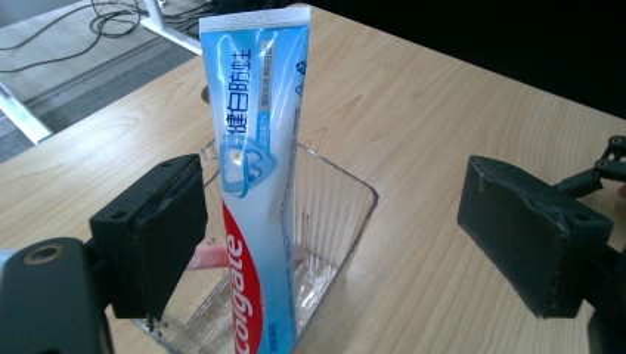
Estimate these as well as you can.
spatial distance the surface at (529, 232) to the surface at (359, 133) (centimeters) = 28
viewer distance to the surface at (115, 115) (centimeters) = 35
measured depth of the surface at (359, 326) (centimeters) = 22
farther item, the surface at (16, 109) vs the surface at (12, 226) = surface at (16, 109)
